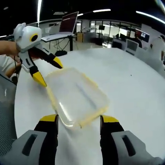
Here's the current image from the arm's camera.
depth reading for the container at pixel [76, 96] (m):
0.215
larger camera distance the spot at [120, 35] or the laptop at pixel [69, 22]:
spot at [120, 35]
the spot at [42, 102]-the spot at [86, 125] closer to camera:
spot at [86, 125]
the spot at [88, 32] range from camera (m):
4.288
